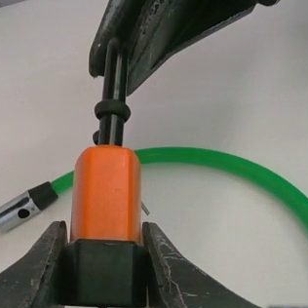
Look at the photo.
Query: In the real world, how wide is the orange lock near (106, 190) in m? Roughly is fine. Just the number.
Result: 0.02
